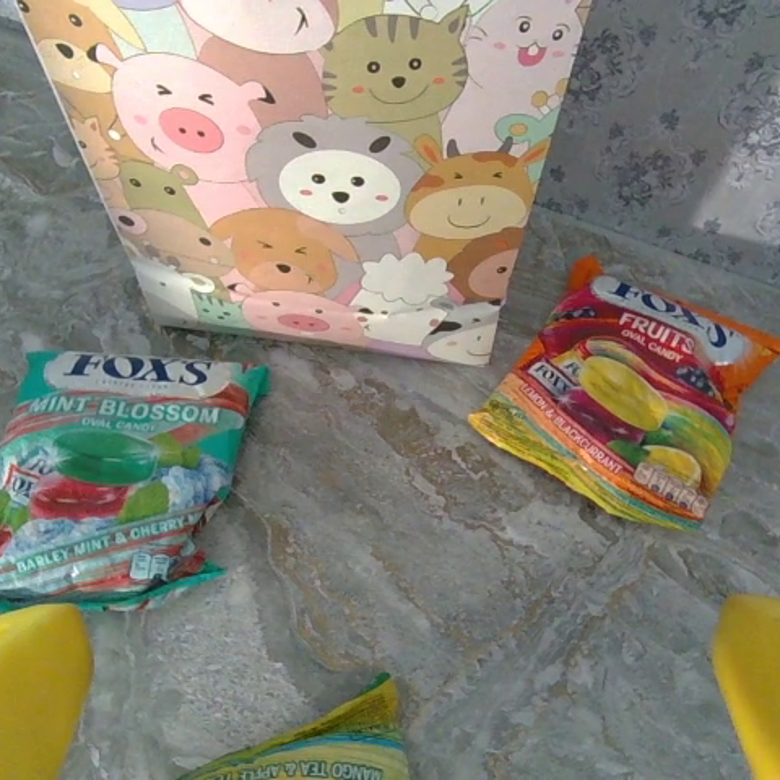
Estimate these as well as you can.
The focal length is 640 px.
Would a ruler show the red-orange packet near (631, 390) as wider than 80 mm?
Yes.
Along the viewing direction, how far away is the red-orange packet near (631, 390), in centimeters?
34.7 cm.
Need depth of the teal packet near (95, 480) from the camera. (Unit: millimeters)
300 mm.
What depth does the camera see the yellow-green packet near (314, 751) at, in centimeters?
25.0 cm.
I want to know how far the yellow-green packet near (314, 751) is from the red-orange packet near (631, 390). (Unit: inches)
9.3 in.
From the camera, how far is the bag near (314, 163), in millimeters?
260 mm.
